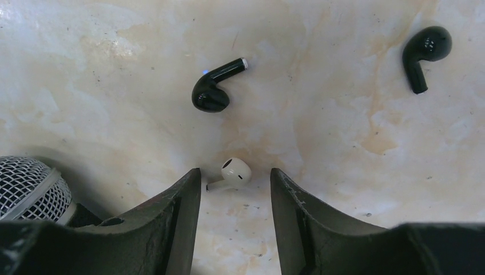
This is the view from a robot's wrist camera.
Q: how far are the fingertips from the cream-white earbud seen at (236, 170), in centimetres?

Estimated at 0.5 cm.

